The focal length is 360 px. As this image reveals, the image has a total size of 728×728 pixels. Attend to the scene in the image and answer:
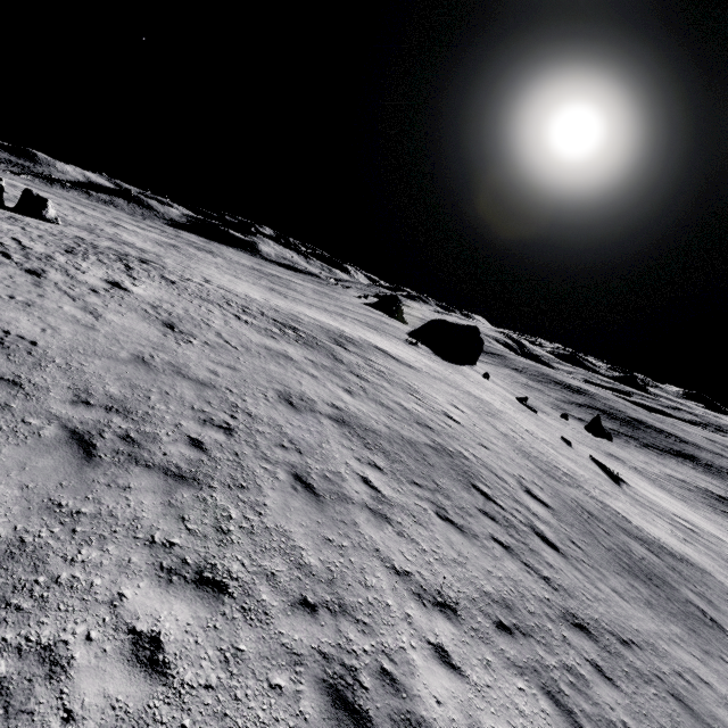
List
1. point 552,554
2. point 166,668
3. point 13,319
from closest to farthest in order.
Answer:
1. point 166,668
2. point 13,319
3. point 552,554

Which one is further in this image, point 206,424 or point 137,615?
point 206,424

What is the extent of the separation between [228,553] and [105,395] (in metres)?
4.77

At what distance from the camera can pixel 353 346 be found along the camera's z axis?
83.5 ft

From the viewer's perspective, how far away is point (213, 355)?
12.7 metres

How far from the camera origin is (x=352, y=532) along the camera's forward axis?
23.3 ft

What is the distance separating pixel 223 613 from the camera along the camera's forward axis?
4625 millimetres

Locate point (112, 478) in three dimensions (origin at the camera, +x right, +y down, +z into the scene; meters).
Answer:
(-4.04, 1.84, 5.84)

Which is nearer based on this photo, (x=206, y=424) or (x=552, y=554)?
(x=206, y=424)

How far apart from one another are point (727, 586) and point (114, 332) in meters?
26.4

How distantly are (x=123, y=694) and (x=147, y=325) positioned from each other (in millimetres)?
11694

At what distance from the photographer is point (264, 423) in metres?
9.58

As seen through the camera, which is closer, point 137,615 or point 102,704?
point 102,704

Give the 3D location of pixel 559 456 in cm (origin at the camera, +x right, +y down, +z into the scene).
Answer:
(1305, 620, 2434)

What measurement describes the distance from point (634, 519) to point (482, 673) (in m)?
17.4

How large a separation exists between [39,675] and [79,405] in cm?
507

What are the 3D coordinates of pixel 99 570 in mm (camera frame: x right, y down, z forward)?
(-3233, 2524, 4449)

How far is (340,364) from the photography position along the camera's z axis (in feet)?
62.9

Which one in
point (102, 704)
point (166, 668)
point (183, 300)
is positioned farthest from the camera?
point (183, 300)

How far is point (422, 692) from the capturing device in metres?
4.80

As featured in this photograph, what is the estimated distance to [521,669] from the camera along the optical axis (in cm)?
620

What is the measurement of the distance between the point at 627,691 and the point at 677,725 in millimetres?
1044

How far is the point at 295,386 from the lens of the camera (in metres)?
13.2
